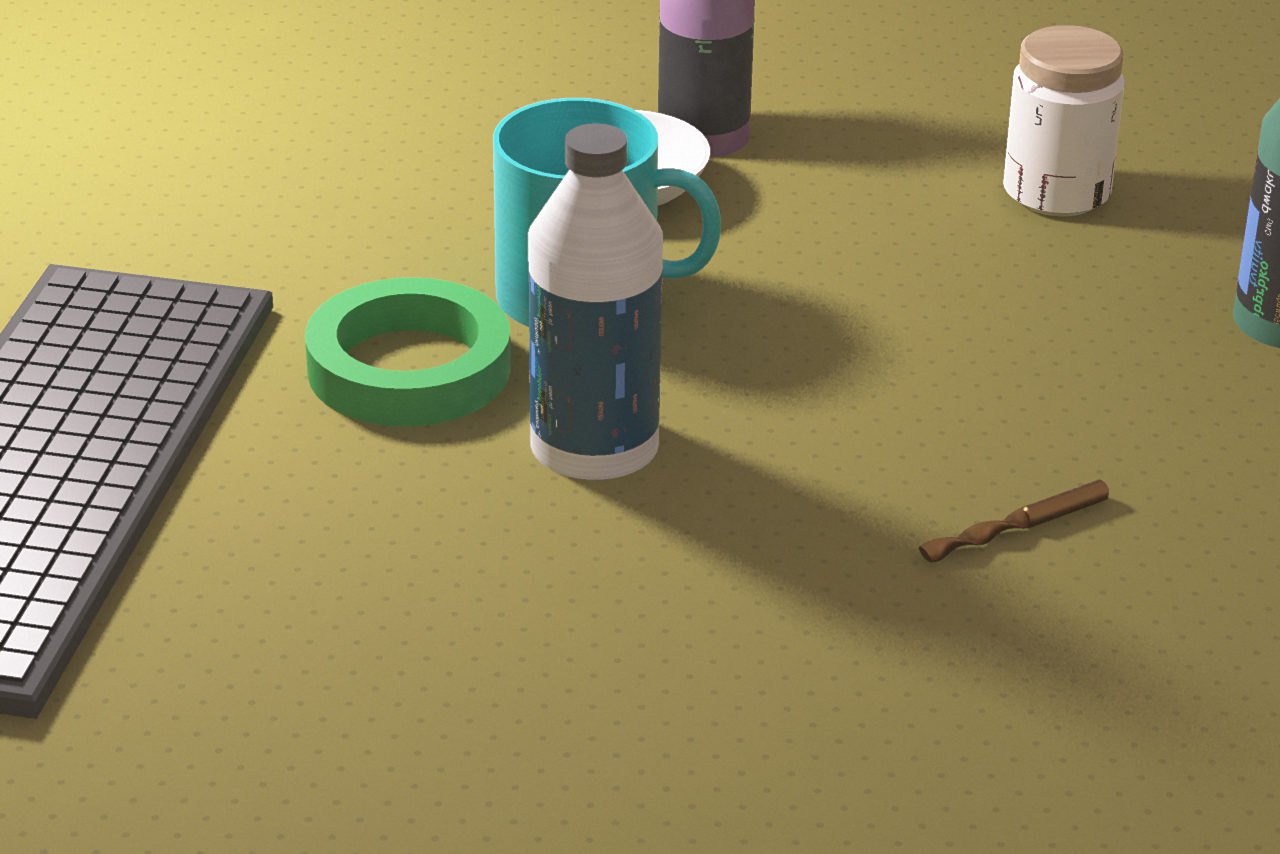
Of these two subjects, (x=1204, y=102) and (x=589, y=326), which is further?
(x=1204, y=102)

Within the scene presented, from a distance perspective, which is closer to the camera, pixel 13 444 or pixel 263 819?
pixel 263 819

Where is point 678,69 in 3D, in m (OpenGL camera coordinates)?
(0.023, 0.213, -1.750)

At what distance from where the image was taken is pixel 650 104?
183.2cm

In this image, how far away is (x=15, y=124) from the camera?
1.80 meters

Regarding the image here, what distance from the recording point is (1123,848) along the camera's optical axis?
4.208 ft

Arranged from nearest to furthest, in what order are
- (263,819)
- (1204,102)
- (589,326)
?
(263,819)
(589,326)
(1204,102)

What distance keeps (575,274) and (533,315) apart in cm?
4.6

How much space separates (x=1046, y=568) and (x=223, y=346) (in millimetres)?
456

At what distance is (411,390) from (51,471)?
0.619 feet

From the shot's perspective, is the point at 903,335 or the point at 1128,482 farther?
the point at 903,335

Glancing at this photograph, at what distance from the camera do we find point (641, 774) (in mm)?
1318

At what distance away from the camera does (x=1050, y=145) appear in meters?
1.70

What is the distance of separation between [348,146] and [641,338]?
0.39 metres

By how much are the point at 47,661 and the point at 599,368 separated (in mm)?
307

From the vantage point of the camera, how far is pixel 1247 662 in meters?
1.39

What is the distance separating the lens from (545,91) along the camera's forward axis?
1.84m

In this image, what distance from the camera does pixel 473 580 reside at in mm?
1433

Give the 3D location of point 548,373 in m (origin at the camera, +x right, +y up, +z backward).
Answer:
(-0.046, 0.027, -1.477)

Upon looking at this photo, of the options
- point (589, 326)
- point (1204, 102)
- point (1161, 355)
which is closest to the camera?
point (589, 326)

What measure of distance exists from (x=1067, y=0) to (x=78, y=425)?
0.78 metres

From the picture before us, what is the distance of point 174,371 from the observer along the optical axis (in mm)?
1549

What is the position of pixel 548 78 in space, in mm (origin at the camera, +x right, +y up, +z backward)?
(-58, 220, -1858)
